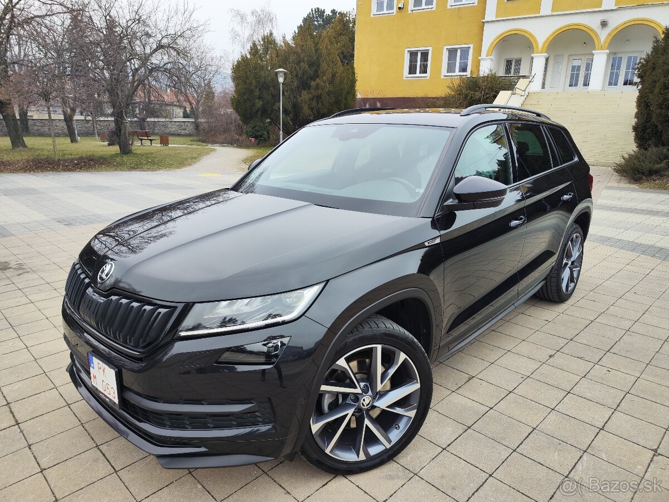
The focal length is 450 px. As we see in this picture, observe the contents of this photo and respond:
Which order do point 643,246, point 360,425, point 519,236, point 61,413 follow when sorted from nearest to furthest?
point 360,425 < point 61,413 < point 519,236 < point 643,246

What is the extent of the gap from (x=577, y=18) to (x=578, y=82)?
3.79 metres

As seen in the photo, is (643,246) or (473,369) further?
(643,246)

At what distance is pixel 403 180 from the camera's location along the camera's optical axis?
9.07ft

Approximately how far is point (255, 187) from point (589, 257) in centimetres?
511

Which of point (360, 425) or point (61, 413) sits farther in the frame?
point (61, 413)

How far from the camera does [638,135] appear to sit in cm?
1461

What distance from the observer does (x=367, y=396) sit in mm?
2174

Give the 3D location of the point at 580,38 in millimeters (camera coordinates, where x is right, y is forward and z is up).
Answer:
(14068, 25984, 12124)

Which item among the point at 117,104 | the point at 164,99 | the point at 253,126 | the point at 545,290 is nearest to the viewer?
the point at 545,290

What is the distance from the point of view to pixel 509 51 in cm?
2797

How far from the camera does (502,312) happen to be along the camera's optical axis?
11.0 feet

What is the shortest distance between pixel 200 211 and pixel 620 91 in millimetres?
26801

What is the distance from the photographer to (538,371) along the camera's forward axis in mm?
3299

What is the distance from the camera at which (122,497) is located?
7.02ft

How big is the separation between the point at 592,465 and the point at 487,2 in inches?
1139

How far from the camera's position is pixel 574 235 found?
4.40m

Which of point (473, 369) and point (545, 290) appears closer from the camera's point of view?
point (473, 369)

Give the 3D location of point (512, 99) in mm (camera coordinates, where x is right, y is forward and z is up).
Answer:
(8068, 20656, 6877)

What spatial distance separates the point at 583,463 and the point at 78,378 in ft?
8.91

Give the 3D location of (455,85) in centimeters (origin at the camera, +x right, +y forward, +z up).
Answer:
(610, 2298, 839)

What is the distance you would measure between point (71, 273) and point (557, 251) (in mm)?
3760

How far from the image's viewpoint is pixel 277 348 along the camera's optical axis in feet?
5.88
